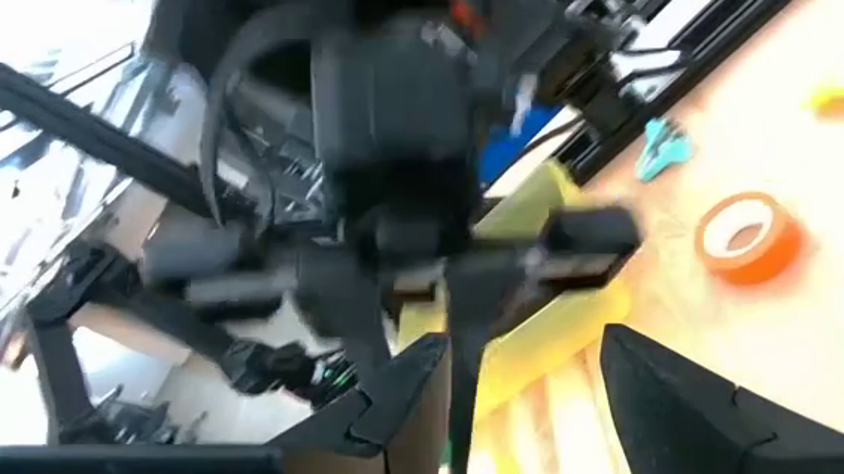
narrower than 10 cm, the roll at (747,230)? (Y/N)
Y
